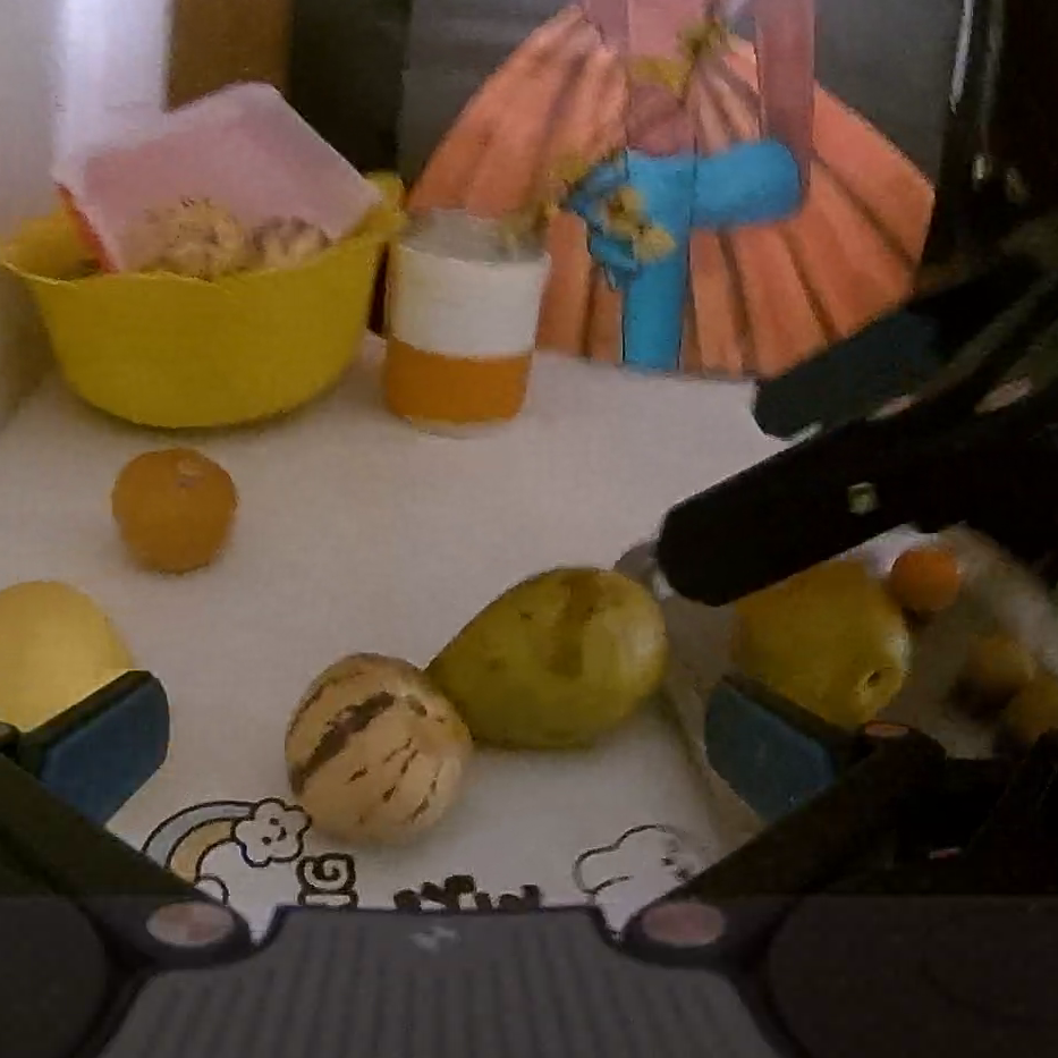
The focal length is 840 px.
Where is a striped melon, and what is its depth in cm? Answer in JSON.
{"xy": [377, 751], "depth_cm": 18.6}
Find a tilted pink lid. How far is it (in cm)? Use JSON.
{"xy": [216, 167], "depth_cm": 38.4}
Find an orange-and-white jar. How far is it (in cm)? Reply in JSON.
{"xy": [465, 331], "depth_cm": 41.0}
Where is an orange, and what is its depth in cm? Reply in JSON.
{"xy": [172, 509], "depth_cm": 29.1}
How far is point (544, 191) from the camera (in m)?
0.740
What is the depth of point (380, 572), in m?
0.319
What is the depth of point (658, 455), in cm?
43.8
